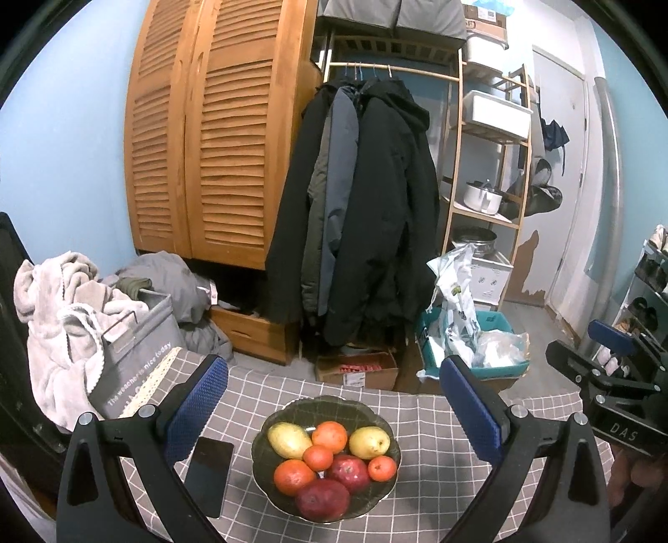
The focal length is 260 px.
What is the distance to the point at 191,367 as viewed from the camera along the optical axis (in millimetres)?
503

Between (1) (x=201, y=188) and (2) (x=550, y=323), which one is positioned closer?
(1) (x=201, y=188)

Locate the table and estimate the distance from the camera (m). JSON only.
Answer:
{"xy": [418, 418], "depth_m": 0.435}

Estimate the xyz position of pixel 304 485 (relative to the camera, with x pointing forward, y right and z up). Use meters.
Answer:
(0.282, -0.039, -0.294)

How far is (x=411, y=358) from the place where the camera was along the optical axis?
30.49 inches

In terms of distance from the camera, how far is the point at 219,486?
11.48 inches

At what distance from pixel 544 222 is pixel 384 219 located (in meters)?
1.611

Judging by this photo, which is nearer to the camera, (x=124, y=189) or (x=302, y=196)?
(x=302, y=196)

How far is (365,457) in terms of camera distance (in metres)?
0.340

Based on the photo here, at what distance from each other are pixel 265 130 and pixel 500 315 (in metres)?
1.004

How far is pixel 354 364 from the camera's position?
0.926 m

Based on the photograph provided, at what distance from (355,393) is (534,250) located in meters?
1.794

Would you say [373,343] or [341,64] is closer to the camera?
[341,64]

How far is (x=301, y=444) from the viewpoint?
1.150ft

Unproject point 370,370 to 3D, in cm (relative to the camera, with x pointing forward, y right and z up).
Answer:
(89.4, 14.0, -32.4)

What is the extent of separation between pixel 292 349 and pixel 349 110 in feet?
2.877

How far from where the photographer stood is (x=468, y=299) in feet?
2.474

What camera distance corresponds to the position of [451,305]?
0.642m

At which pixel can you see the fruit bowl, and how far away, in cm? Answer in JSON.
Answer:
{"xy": [326, 407], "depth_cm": 46.2}
